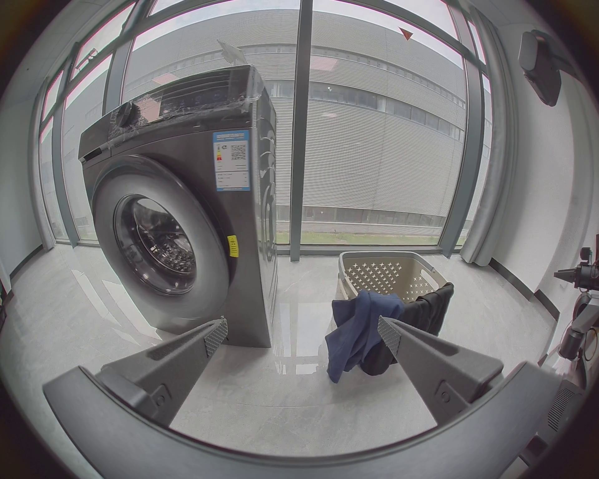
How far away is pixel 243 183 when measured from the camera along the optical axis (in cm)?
28.3

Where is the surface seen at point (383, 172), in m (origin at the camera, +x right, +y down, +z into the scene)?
(0.606, -0.477, 1.041)

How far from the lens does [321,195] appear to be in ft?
3.613

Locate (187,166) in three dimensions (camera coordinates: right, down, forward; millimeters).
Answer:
(-213, -139, 258)

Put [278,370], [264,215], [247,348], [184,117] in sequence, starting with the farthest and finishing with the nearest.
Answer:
[247,348]
[278,370]
[264,215]
[184,117]

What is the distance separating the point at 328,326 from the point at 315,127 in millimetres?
1120

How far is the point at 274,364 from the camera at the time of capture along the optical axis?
51.5cm

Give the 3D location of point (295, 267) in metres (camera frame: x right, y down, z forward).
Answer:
(-0.023, 0.189, 1.079)

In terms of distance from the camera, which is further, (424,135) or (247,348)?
(424,135)

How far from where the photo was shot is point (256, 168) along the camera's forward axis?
0.938 ft

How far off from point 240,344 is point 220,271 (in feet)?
1.368

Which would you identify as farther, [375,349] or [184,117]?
[375,349]

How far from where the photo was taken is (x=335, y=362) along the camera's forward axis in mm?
394

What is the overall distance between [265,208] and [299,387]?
597mm

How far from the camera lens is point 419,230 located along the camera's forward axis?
1.280 metres

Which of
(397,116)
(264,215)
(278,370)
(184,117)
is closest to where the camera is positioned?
(184,117)

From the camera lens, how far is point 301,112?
719 millimetres

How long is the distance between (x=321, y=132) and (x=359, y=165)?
33.8 centimetres

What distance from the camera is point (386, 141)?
3.077 feet

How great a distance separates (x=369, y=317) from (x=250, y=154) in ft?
1.438

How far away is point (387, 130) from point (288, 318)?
1313 mm

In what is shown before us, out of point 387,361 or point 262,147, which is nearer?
point 262,147

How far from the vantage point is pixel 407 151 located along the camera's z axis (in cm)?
96.7
